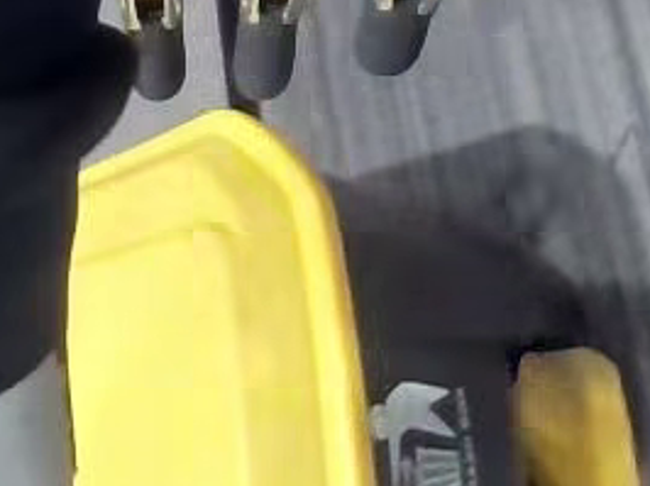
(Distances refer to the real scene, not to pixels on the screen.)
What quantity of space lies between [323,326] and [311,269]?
0.93 inches

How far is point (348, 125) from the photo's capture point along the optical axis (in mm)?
804

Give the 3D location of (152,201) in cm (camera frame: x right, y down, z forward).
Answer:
(-8.5, -2.1, 35.4)

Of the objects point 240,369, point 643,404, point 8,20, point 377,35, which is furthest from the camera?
point 643,404

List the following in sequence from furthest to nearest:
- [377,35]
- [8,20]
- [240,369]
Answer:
[240,369], [377,35], [8,20]

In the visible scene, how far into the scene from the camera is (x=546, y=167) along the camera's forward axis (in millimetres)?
678

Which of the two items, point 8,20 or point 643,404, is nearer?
point 8,20

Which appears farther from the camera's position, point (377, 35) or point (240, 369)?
point (240, 369)

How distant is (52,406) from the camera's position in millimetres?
61

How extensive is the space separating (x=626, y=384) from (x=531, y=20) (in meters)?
0.315

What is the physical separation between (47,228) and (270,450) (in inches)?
10.29

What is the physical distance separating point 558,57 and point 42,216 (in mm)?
681

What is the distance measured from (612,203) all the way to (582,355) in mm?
128

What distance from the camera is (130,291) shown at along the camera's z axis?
35.6cm

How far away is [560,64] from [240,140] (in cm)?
42.7

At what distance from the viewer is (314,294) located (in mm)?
311

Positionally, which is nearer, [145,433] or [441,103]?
[145,433]

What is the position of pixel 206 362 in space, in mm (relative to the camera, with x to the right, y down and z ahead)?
(-53, 53, 323)

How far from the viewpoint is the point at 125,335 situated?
35.4 centimetres

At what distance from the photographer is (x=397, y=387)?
1.272 feet

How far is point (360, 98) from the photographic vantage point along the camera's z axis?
2.616 ft

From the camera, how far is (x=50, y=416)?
60 mm

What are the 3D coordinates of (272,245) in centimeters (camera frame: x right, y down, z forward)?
(-2.4, 0.1, 31.8)
